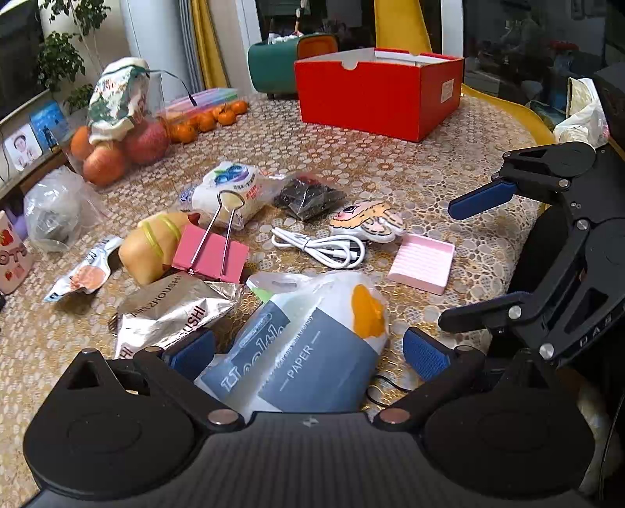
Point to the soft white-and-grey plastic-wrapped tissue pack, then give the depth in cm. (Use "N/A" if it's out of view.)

(312,344), 11.8 cm

